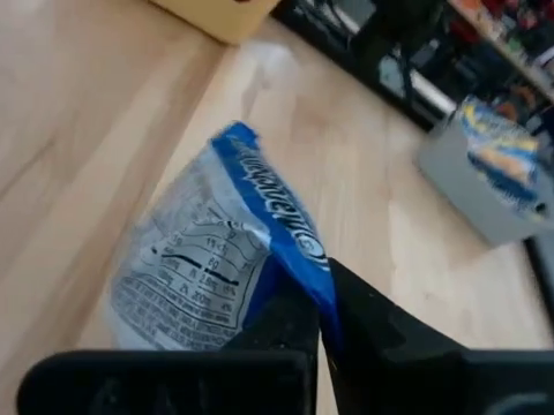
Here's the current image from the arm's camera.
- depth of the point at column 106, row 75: 29.0 cm
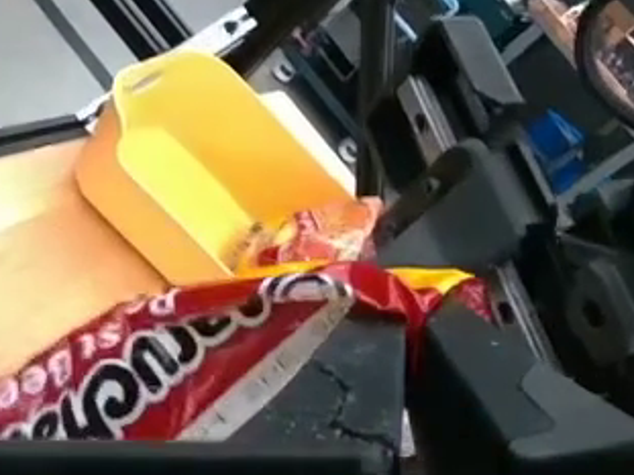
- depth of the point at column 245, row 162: 50.5 cm
